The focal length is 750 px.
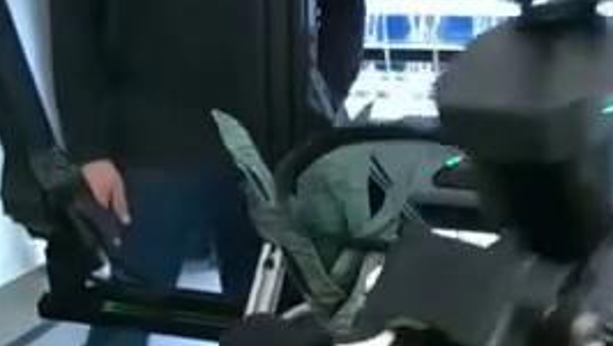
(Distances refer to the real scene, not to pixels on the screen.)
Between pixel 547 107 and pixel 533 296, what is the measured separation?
0.184ft

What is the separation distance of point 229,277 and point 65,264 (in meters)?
0.169

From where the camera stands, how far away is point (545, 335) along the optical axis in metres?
0.215

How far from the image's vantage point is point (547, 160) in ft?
0.664

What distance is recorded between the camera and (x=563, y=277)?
0.717ft

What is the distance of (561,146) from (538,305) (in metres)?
0.048

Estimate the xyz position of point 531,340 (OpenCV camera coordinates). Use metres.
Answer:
(0.067, 0.049, 0.214)

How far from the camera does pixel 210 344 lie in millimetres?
740

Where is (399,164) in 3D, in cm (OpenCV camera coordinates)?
(7.6, -0.6, 60.4)

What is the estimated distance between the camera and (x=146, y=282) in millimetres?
812

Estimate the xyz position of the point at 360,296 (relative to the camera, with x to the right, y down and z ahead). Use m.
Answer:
(0.042, 0.095, 0.565)

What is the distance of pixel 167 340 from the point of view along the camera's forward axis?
0.752 metres

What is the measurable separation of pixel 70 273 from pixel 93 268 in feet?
0.077

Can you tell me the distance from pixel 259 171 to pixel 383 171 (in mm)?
102

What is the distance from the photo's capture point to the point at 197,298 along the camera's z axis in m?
0.785

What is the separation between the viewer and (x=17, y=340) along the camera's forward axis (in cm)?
271.2

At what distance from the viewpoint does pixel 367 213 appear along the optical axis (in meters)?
0.581
